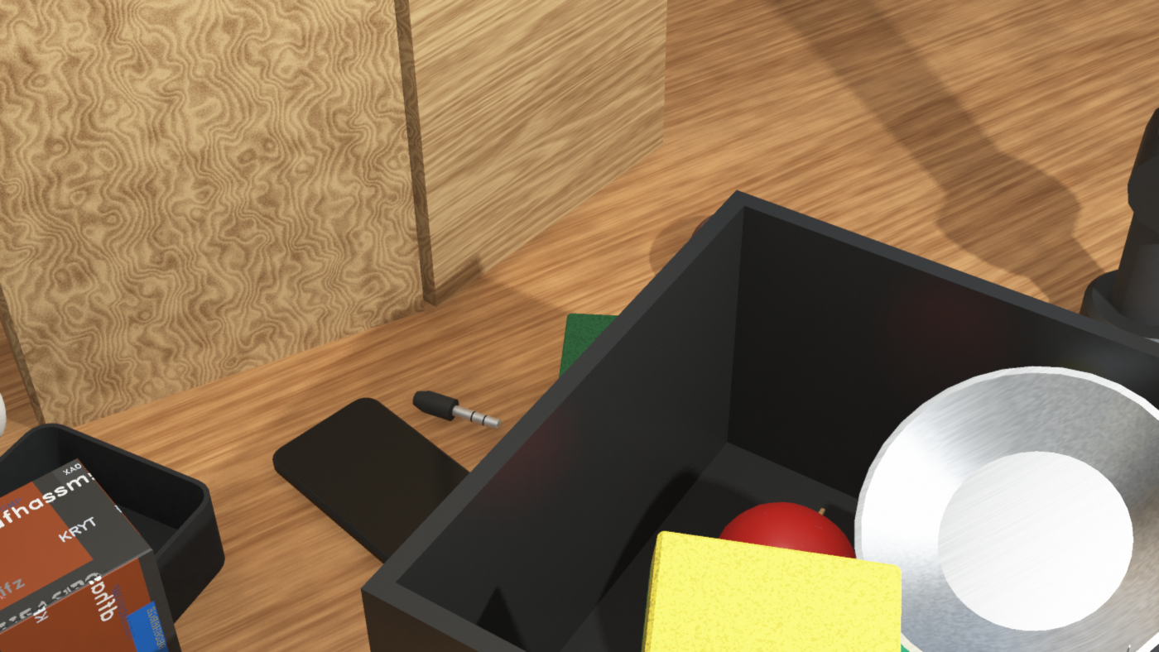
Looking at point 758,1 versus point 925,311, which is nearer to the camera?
point 925,311

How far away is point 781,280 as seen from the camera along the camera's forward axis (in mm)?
815

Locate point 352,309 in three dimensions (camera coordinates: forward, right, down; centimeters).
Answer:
(97.3, -13.6, -1.0)

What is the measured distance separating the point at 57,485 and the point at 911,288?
39.7 cm

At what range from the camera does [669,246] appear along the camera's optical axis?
3.433ft

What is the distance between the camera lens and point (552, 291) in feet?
3.328

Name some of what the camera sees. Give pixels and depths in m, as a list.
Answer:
- plate (1021, 515): 0.681 m

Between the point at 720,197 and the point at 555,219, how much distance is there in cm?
11.4

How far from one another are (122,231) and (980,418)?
45.8cm

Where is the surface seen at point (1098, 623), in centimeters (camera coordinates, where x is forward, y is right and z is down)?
(64.4, 20.6, 11.8)

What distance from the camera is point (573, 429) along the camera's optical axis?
719 millimetres

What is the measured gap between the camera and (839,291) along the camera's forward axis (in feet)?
2.617

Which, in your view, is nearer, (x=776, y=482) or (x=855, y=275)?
(x=855, y=275)

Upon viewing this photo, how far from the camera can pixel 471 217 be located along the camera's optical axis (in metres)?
0.986

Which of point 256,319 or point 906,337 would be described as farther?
point 256,319

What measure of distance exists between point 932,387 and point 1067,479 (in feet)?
0.420

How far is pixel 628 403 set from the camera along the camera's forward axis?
0.764 meters

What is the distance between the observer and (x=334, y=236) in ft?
3.063
